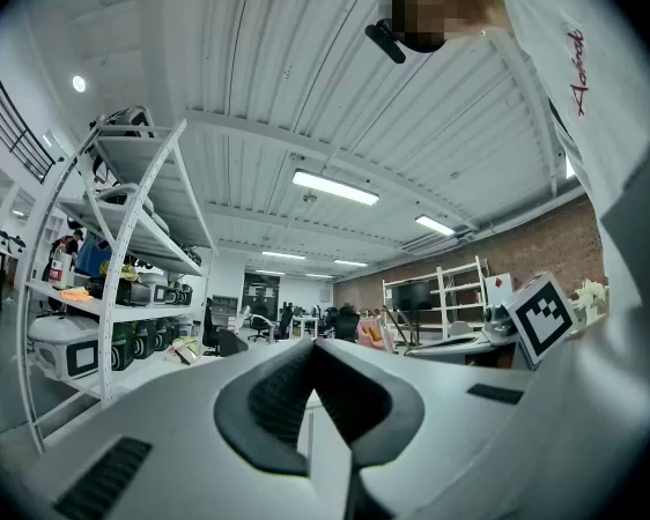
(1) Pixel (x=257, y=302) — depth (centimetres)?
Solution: 503.7 cm
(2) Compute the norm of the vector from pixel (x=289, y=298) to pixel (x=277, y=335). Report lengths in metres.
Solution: 1.582 m
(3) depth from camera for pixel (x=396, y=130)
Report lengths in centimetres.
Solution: 157.7 cm
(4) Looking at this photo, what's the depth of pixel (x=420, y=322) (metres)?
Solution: 4.312 m
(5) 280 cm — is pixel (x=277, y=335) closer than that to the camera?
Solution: nope
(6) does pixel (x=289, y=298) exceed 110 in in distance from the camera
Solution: yep
